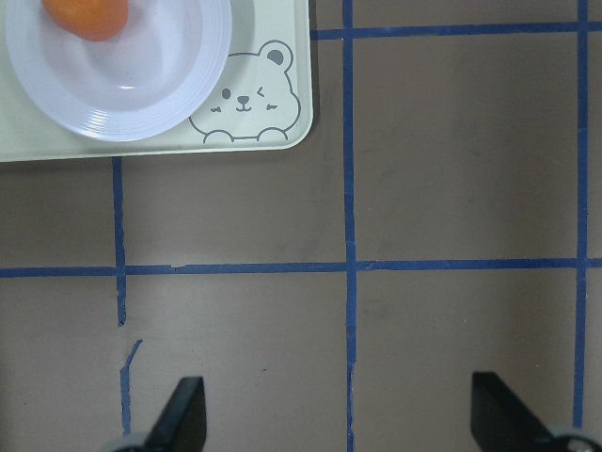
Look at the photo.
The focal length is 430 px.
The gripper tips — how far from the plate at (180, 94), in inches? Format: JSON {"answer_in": 15}
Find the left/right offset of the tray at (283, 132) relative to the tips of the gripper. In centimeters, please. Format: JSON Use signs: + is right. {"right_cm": -3}
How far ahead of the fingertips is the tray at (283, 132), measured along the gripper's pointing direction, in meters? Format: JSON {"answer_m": 0.30}
